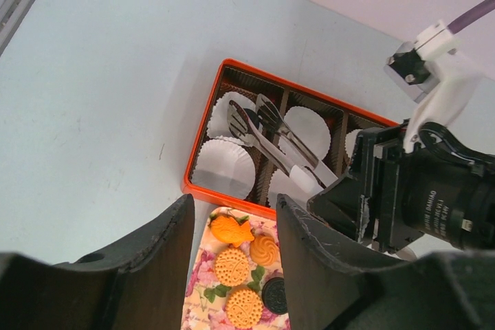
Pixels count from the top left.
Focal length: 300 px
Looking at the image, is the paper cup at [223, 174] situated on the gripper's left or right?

left

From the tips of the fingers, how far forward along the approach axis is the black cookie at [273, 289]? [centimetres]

~4.1 cm

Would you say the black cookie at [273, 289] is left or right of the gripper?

right

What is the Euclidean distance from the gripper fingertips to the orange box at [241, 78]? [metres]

~0.339 m

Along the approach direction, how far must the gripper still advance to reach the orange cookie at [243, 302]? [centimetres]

~2.4 cm

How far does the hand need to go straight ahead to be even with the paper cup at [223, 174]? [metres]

~0.180 m

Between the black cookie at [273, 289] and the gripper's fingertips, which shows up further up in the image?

the gripper's fingertips

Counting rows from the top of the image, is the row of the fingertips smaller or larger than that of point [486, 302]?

smaller

